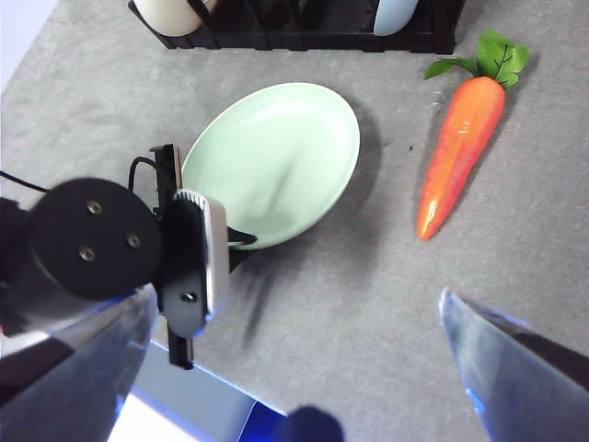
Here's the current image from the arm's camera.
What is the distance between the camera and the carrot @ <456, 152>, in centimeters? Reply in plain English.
33.3 centimeters from the camera.
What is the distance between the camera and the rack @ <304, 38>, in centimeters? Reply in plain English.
46.6 centimeters from the camera.
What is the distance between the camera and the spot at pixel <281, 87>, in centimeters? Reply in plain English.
44.8 centimeters from the camera.
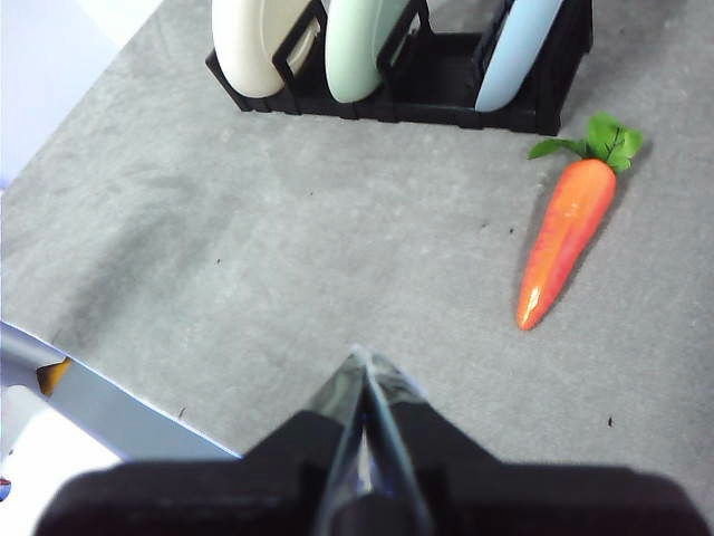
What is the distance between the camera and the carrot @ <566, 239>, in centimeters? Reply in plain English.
37.1 centimeters from the camera.
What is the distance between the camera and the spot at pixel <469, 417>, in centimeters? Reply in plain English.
36.1 centimeters from the camera.
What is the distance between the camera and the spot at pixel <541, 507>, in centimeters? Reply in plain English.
5.3 centimeters from the camera.
